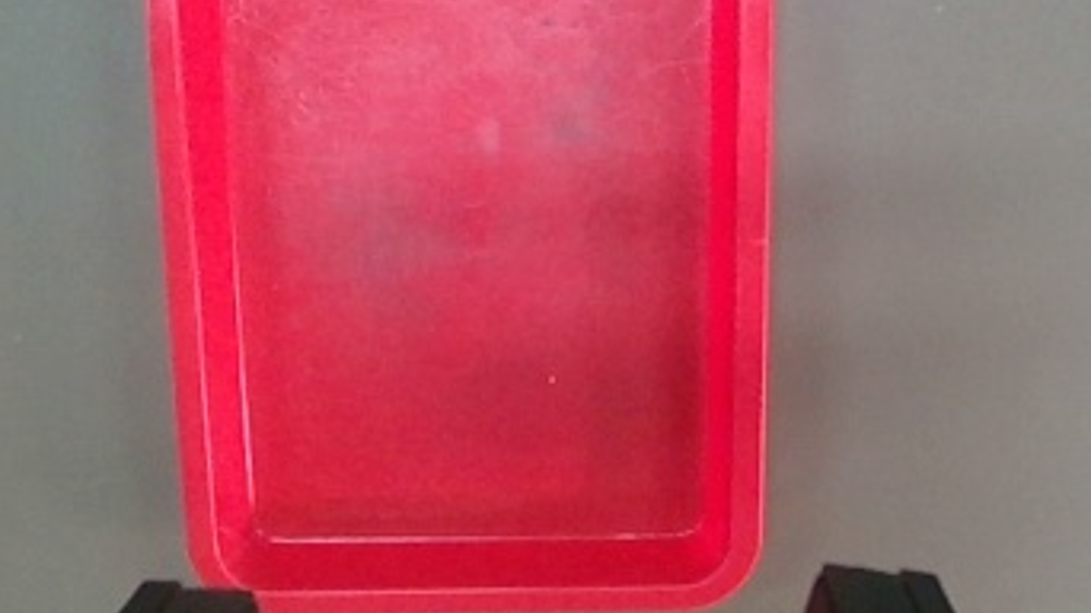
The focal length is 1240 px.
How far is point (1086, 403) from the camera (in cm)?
59.3
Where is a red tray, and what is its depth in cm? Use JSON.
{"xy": [464, 110], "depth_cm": 55.7}
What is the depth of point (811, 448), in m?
0.594
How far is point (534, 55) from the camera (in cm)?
55.3
